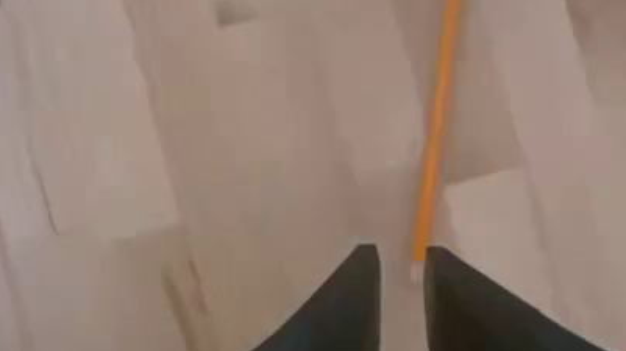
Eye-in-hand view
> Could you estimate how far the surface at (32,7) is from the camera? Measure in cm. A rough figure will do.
about 29 cm
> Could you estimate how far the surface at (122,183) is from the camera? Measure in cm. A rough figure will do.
about 28 cm
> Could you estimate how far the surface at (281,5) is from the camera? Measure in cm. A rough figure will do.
about 28 cm
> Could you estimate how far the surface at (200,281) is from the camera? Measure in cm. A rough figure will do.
about 27 cm
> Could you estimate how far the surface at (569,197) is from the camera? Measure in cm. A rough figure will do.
about 26 cm
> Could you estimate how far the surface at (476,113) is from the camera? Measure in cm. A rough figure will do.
about 27 cm
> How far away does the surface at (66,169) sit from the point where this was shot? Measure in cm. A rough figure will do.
about 28 cm
